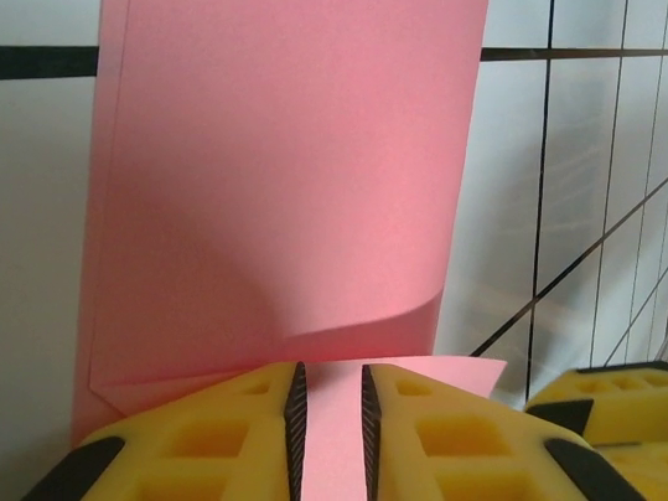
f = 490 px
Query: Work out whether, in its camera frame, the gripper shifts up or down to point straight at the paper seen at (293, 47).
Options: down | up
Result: up
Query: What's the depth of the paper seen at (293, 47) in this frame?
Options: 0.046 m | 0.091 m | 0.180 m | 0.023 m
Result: 0.091 m
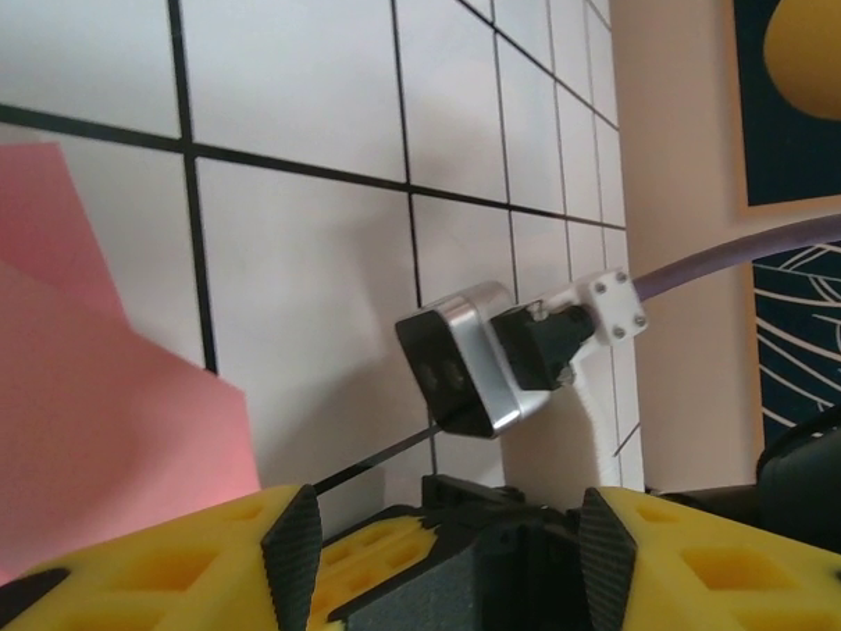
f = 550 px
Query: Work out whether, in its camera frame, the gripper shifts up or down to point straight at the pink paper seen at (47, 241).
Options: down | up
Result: up
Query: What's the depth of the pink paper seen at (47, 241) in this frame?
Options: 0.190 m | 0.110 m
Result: 0.110 m
